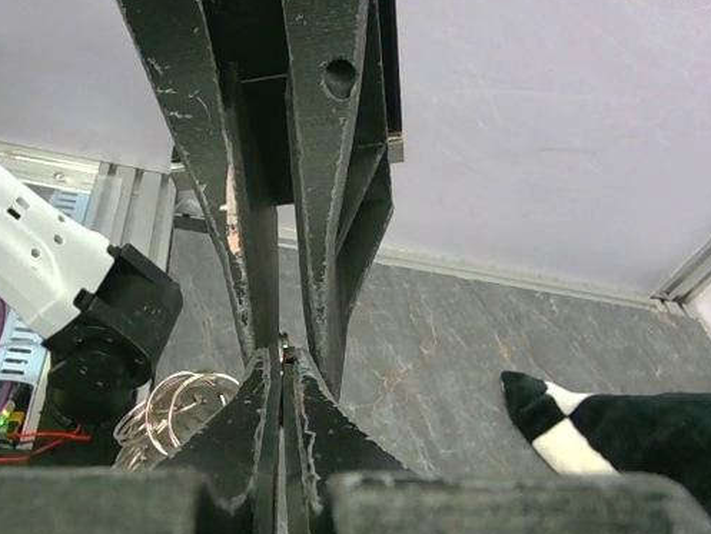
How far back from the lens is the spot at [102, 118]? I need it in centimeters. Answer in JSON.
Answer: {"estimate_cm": 64.2}
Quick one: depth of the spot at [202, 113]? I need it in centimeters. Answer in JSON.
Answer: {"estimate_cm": 14.9}
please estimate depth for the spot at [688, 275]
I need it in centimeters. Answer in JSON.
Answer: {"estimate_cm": 91.6}
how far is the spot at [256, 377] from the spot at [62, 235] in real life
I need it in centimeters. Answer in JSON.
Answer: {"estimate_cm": 30.2}
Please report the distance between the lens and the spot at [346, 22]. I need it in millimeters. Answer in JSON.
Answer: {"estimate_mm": 143}
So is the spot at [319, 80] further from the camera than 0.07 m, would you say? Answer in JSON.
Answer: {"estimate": true}
